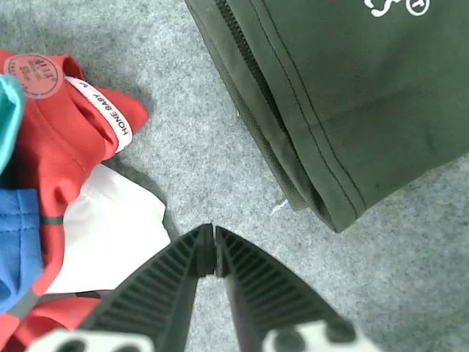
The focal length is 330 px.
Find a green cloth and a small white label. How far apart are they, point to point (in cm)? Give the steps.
Green cloth: pixel (349, 91), depth ≈ 18.0 cm
Small white label: pixel (116, 119), depth ≈ 17.6 cm
Difference in the image plane ≈ 12.6 cm
Depth difference = 18.0 - 17.6 = 0.4 cm
Straight-line distance = √(difference in the image plane² + depth difference²) = √(12.6² + 0.4²) = 12.6 cm
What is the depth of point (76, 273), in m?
0.186
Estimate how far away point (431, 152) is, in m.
0.170
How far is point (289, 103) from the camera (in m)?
0.184
